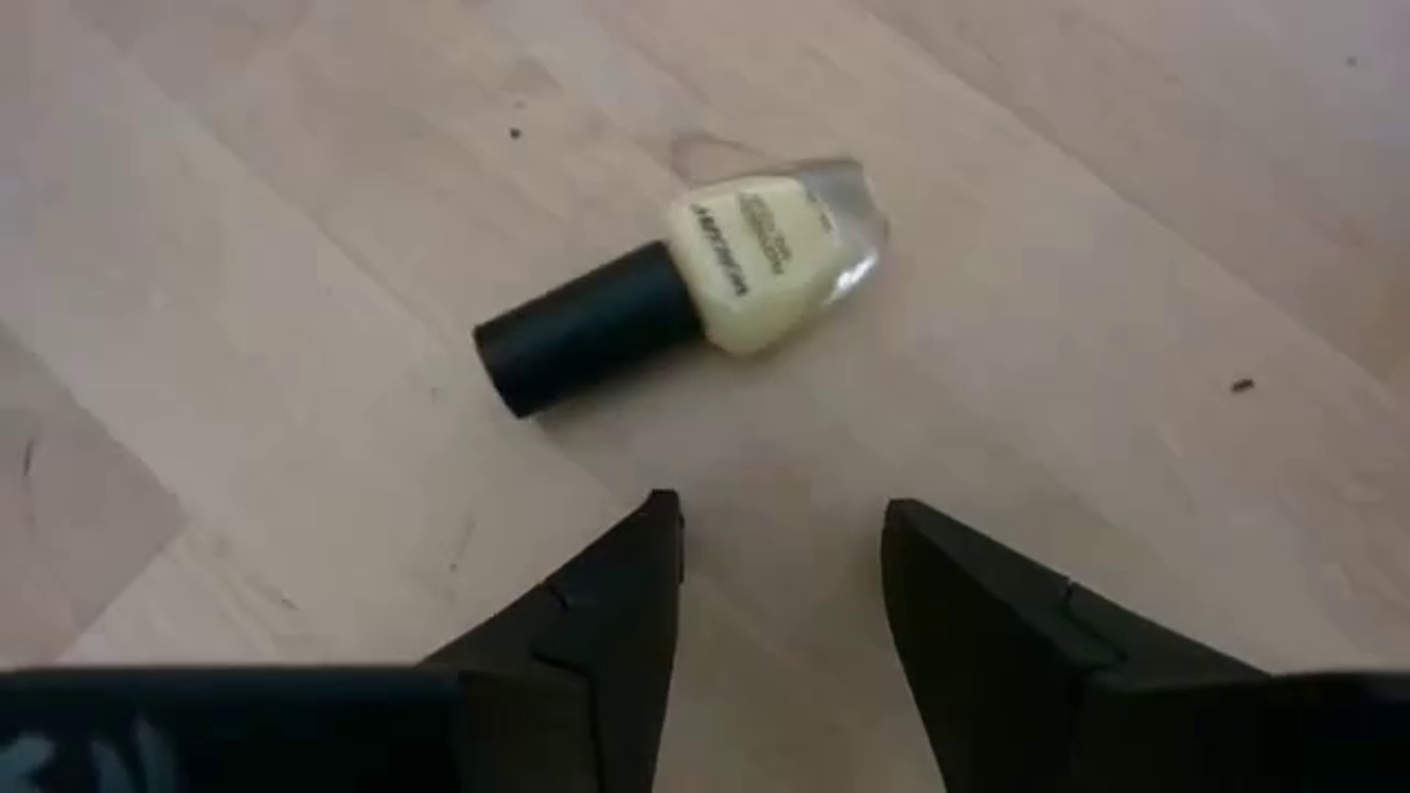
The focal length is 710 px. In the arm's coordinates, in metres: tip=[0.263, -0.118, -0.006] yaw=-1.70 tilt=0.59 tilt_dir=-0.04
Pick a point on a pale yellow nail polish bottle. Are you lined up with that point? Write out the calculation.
Pale yellow nail polish bottle: pixel (675, 280)
Spot straight below the gripper: (777, 522)
Error right in the picture ≈ -0.016 m
Error up in the picture ≈ 0.034 m
Picture right, in the arm's axes = (cos(yaw), sin(yaw)) = (cos(-1.70), sin(-1.70)) = (-0.129, -0.992)
Picture up, in the arm's axes = (-sin(yaw), cos(yaw)) = (0.992, -0.129)
Move = error right · picture right + error up · picture up = -0.016 · (-0.129, -0.992) + 0.034 · (0.992, -0.129) = (0.036, 0.011) m
New position = tip + move = (0.263, -0.118) + (0.036, 0.011) = (0.299, -0.107) m
Length of the move = √(0.036² + 0.011²) = 0.038 m
Lined up (within 0.02 m)? 0.038 ≥ 0.02, so no
